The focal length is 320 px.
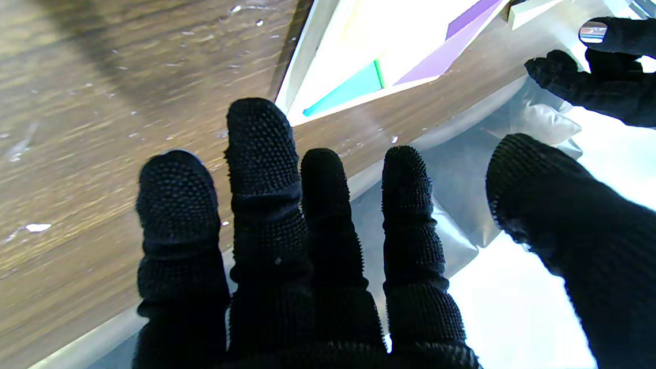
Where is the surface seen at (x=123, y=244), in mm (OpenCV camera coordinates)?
(-134, 39, 203)

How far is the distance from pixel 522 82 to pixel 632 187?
14.69 inches

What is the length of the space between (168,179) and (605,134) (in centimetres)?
101.7

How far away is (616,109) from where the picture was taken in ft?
0.772

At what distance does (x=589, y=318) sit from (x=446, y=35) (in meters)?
0.186

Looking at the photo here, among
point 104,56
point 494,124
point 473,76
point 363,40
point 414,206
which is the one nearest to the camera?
point 104,56

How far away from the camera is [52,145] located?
0.338ft

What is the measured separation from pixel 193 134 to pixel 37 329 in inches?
9.10

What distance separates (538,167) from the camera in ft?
0.236

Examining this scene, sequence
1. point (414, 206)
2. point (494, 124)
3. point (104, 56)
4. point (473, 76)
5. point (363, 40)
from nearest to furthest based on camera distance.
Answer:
1. point (104, 56)
2. point (414, 206)
3. point (363, 40)
4. point (473, 76)
5. point (494, 124)

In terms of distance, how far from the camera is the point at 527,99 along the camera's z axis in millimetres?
679

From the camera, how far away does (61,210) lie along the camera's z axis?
0.444 feet

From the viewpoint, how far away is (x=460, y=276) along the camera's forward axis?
532mm

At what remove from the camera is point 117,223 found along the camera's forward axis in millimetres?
174

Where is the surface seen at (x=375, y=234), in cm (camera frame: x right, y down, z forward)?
(7.2, 7.6, 48.5)

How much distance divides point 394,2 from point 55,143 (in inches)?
5.57

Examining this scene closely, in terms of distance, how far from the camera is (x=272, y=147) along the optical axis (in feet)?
0.237

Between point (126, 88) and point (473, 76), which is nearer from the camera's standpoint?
point (126, 88)

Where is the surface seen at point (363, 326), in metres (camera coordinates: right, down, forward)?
(0.011, 0.045, 0.101)

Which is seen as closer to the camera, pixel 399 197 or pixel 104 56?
pixel 104 56

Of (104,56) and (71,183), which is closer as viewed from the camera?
(104,56)

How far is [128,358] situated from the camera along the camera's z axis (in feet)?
1.226

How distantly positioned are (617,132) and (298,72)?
983 mm
